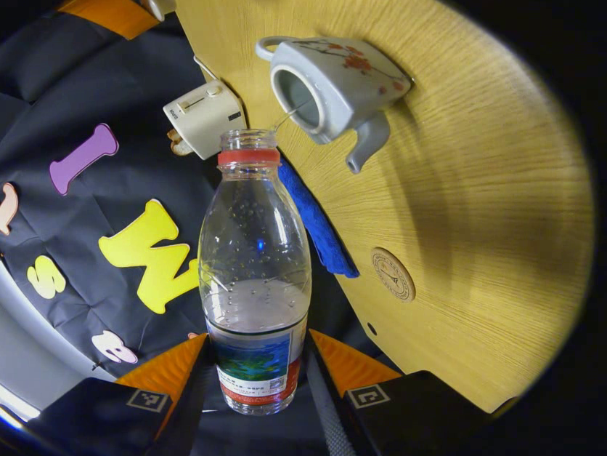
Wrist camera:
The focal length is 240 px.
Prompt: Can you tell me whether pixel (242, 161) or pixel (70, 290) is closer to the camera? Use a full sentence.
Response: Out of pixel (242, 161) and pixel (70, 290), closest to the camera is pixel (242, 161).

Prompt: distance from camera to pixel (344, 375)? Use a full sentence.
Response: The depth of pixel (344, 375) is 0.082 meters.

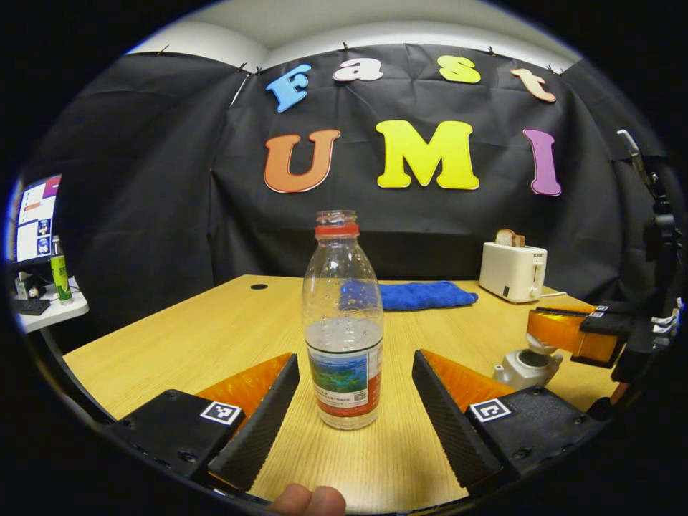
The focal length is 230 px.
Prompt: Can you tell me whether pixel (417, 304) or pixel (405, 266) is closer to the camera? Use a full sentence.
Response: Out of pixel (417, 304) and pixel (405, 266), closest to the camera is pixel (417, 304).

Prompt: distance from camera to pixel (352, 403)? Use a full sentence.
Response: The depth of pixel (352, 403) is 0.142 meters.

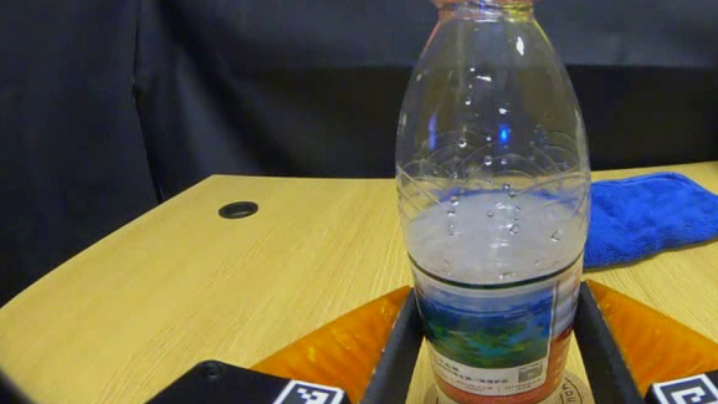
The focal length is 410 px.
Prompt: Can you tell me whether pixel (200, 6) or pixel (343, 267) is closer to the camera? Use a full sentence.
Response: Out of pixel (200, 6) and pixel (343, 267), closest to the camera is pixel (343, 267).

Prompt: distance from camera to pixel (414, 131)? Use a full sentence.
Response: The depth of pixel (414, 131) is 0.099 meters.

